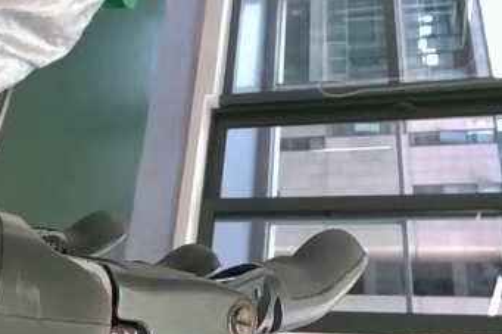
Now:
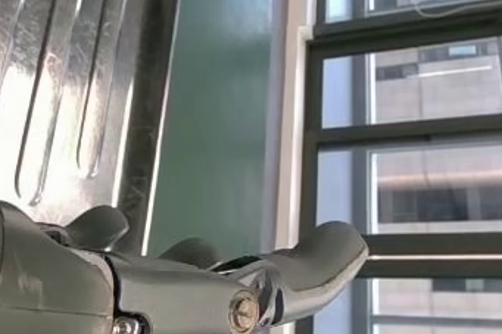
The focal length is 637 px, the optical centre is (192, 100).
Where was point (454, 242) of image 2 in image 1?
[346, 320]
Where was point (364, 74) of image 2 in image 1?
[268, 145]
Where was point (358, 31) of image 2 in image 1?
[264, 104]
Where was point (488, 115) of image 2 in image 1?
[383, 196]
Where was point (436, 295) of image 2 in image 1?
out of view
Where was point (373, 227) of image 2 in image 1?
hidden
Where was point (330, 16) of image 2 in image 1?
[238, 87]
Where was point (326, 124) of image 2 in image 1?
[225, 193]
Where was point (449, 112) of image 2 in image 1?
[349, 189]
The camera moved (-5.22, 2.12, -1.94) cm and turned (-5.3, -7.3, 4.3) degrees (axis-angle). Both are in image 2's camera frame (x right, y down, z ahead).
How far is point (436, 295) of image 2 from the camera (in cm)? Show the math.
Match in image 1: out of view, so can't triangulate
Estimated depth: about 273.1 cm
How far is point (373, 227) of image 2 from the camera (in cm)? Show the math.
Match in image 1: hidden, so can't triangulate
Estimated depth: about 296.4 cm
